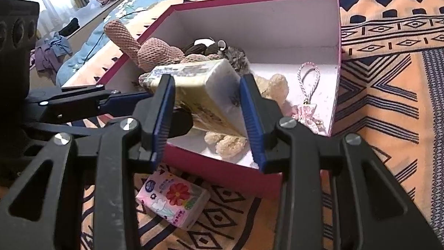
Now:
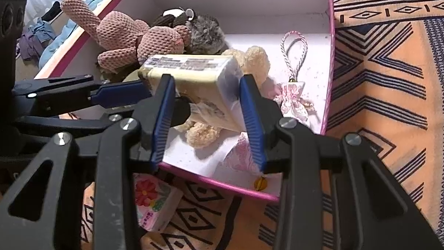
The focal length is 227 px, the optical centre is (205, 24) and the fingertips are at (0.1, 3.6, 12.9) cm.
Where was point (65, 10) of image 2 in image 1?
[107, 32]
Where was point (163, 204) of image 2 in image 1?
[194, 203]
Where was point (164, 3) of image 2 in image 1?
[195, 33]
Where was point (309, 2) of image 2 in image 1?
[322, 37]
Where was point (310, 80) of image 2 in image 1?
[321, 103]
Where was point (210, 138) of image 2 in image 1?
[237, 149]
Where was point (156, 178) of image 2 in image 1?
[188, 181]
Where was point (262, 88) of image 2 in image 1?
[282, 108]
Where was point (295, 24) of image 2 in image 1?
[310, 56]
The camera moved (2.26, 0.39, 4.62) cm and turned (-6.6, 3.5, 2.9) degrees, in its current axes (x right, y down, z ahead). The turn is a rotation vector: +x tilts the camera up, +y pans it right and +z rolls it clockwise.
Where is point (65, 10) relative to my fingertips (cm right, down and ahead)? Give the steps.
Same point in image 1: (107, 32)
Lens distortion: too large to triangulate
Estimated depth ≈ 26.0 cm
Right of the camera ≈ -18.7 cm
Down from the camera ≈ -1.9 cm
From the fingertips = (right, down, depth) − fingertips = (-18.7, -1.9, 26.0) − (0.1, 3.6, 12.9) = (-18.8, -5.5, 13.1) cm
Would closing now pinch that exact spot? no
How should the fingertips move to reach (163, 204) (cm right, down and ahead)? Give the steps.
Same point in image 1: (194, 203)
Lens distortion: large, but it has little effect on this depth
With the camera's turn undone = (194, 203) rotated by (6.6, -3.5, -2.9) degrees = (189, 165)
Disparity in y = 165 − 204 = -39 px
Pixels from centre = 165 − 24 = 141 px
Depth = (focal length × move down − pixels from centre × move ahead) / disparity = (227 × 0.39 − 141 × 4.62) / (-39) = (88.53 − 651.42) / (-39) = -562.89 / (-39) = 14.4 cm
Right of the camera ≈ -3.6 cm
Down from the camera ≈ 15.2 cm
From the fingertips = (right, down, depth) − fingertips = (-3.6, 15.2, 14.4) − (0.1, 3.6, 12.9) = (-3.7, 11.6, 1.5) cm
Would closing now pinch that exact spot? no
